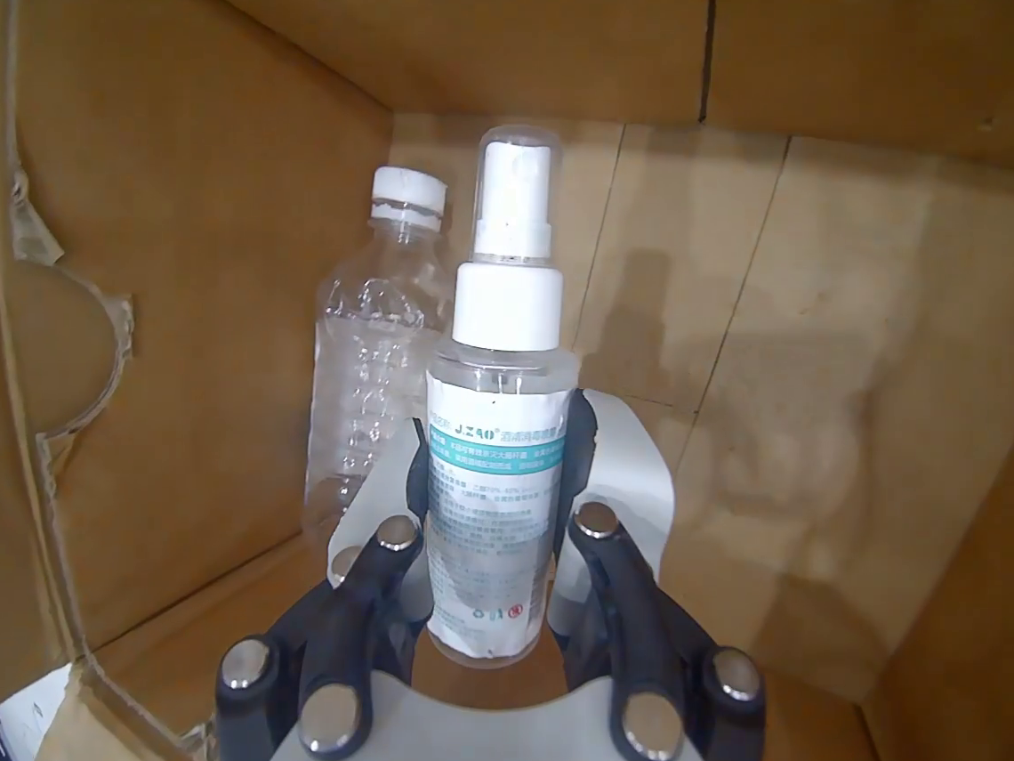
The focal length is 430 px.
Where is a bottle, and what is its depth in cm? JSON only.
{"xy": [500, 381], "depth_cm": 10.1}
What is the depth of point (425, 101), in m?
0.185
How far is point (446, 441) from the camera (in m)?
0.109
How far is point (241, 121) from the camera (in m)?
0.144
